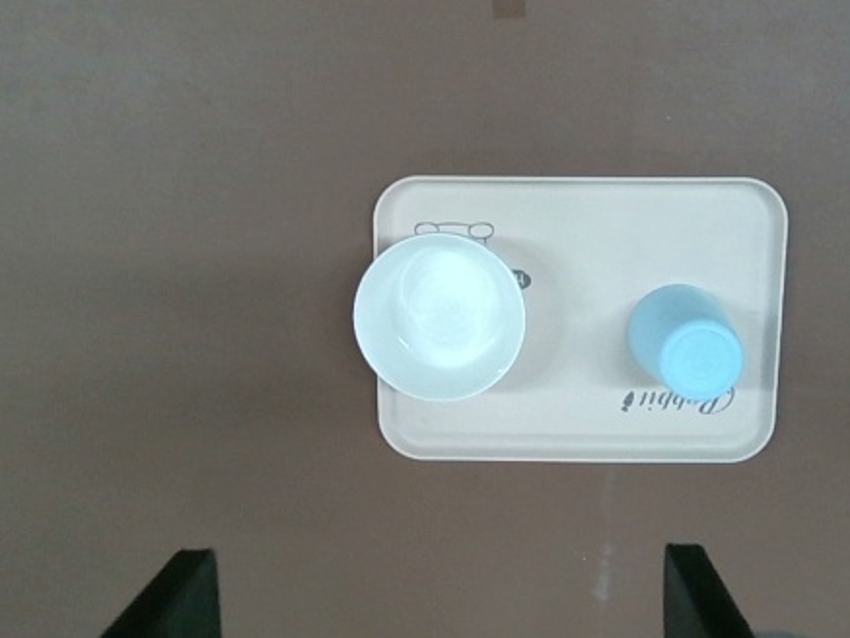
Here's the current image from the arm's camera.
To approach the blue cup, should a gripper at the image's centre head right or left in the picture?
right

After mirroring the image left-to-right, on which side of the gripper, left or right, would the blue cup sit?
left

